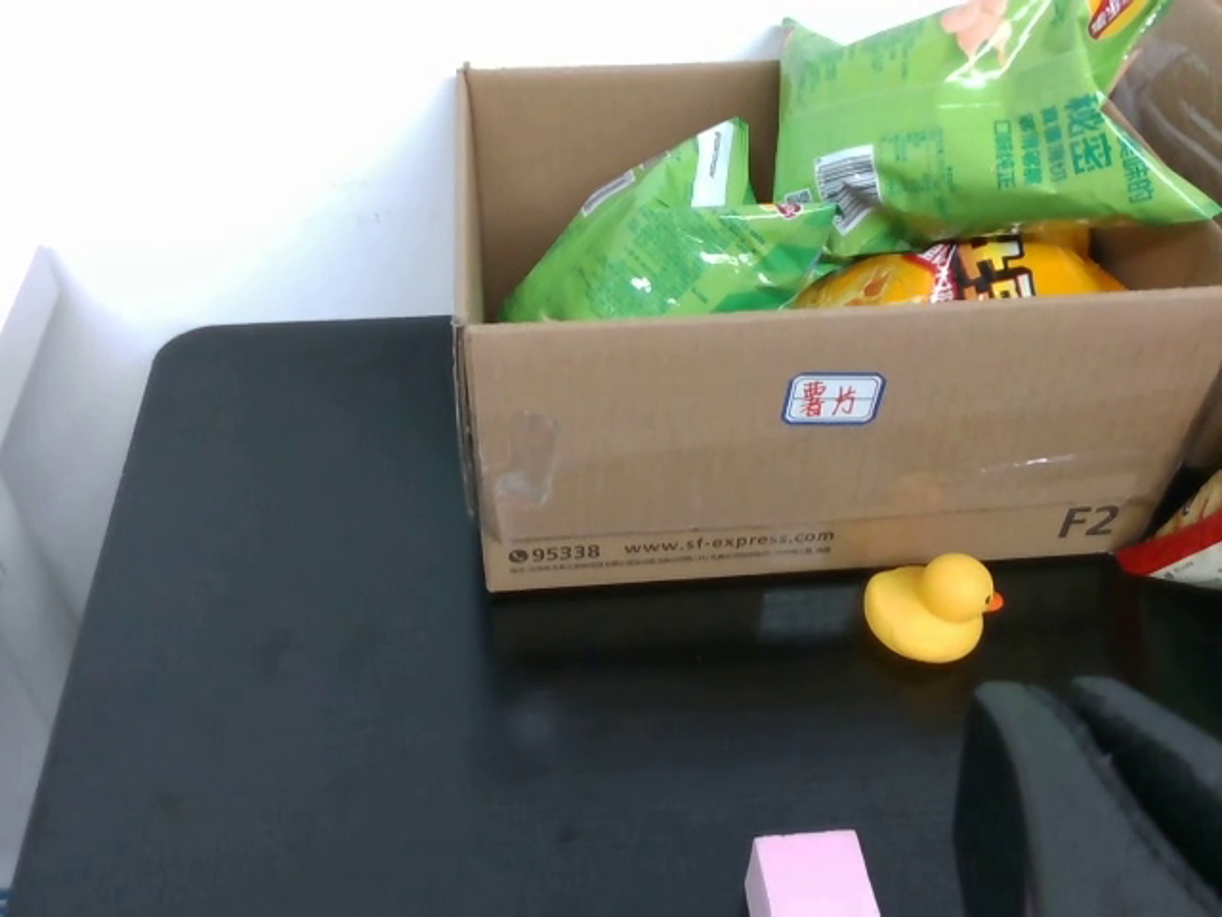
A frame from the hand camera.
With sorted(objs, key=lambda o: o.x), would the rubber duck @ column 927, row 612 appear after or before a detection at the image's centre column?
Answer:
after
If you slide a card upward over the picture from the bottom, which of the pink block @ column 804, row 874 or the rubber duck disappears sooner?
Answer:
the pink block
